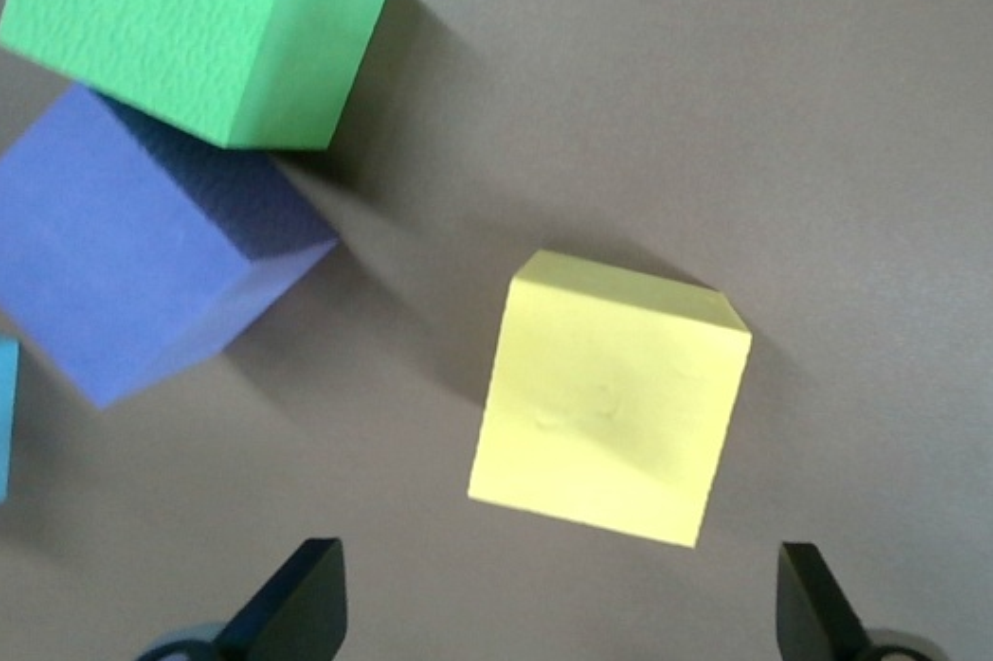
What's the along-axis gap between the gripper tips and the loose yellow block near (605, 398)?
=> Looks like 2.7cm.
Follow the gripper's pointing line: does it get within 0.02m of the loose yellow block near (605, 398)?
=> No
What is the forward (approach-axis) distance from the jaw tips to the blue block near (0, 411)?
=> Around 8.9cm to go.
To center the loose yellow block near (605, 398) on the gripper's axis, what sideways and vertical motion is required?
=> The gripper should go 1.0cm to the right and 3.6cm up.
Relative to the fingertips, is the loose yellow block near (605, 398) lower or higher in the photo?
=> The loose yellow block near (605, 398) is higher in the photo.
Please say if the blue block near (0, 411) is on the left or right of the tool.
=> I'm going with left.
